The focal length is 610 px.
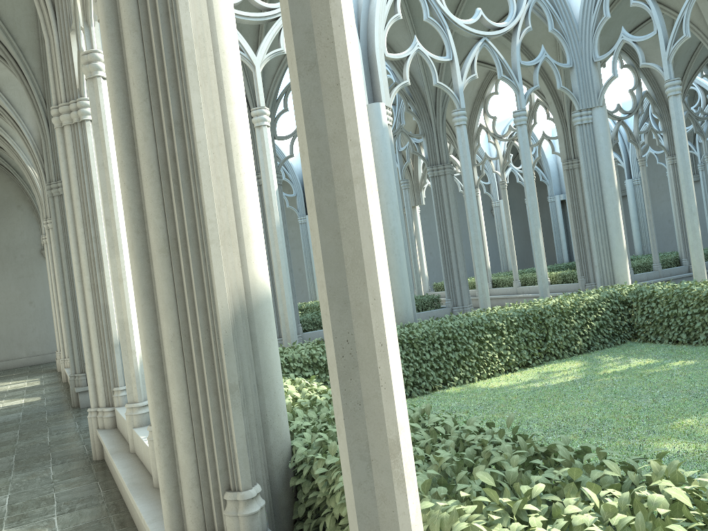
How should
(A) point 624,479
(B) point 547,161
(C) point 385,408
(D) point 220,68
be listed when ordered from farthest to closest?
(B) point 547,161 > (D) point 220,68 > (A) point 624,479 > (C) point 385,408

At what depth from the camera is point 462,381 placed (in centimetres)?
818

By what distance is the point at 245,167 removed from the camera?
310cm

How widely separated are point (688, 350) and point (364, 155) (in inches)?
323

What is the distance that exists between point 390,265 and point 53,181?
6591mm

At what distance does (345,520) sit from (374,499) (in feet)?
3.85

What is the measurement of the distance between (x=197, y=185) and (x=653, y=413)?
4793 millimetres

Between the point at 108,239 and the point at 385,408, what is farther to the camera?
the point at 108,239

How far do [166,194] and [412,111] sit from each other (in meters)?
12.8

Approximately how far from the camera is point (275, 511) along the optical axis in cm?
303

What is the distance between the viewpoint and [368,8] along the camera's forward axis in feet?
30.0

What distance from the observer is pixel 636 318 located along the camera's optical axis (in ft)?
30.8

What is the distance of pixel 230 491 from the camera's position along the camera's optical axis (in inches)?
110

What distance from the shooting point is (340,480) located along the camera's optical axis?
250 centimetres

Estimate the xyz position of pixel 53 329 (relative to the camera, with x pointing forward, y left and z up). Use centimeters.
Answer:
(2230, 1092, -233)

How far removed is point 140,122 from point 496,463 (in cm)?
225

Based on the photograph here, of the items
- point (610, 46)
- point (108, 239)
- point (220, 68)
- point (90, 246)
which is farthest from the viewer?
point (610, 46)

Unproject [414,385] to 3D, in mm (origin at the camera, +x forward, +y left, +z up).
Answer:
(7803, -770, -1527)

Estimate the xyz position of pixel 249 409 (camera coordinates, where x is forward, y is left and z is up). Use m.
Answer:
(2.88, 0.49, -0.68)

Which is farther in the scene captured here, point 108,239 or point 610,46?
point 610,46

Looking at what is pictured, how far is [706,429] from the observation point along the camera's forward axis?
4.98 metres

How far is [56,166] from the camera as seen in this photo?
11.1m
